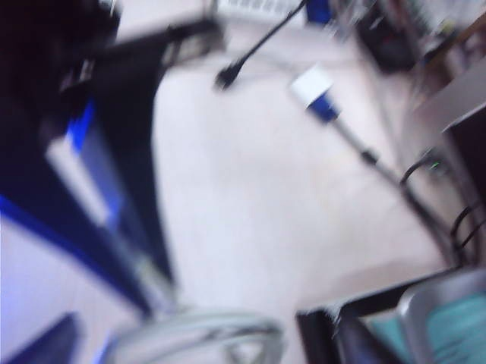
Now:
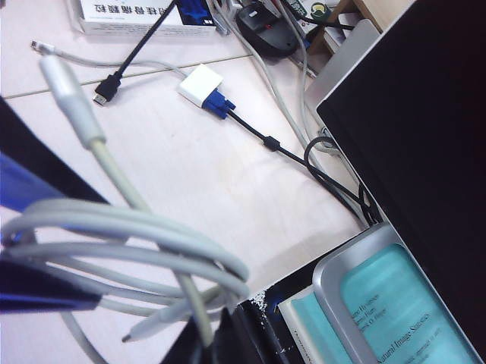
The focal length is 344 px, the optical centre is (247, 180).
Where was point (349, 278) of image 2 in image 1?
[436, 314]
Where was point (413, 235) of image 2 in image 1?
out of view
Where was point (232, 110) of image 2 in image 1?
[335, 117]
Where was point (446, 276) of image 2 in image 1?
out of view
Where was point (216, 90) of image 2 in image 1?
[324, 96]
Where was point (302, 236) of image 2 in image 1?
[383, 259]
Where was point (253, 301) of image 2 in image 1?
[328, 310]
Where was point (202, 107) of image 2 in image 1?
[307, 109]
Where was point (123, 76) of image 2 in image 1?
[243, 67]
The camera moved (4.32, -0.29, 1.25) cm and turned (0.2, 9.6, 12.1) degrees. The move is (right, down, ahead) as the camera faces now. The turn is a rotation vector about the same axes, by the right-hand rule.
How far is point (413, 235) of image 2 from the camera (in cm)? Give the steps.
Match in image 1: out of view, so can't triangulate
Estimated depth ~ 26.8 cm
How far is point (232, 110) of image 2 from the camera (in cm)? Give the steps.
Match in image 1: (335, 117)
Lens distortion: small
With the camera's turn undone = (335, 117) rotated by (-0.2, -9.6, -12.1) degrees = (261, 109)
Shift in x = 261 - 232 = 29 px
Pixels from centre = 261 - 247 = 14 px
Depth = (focal length * move right - pixels from centre * move ahead) / shift = (344 * 4.32 - 14 * 1.25) / 29 = (1486.08 - 17.5) / 29 = 1468.58 / 29 = 50.6 cm
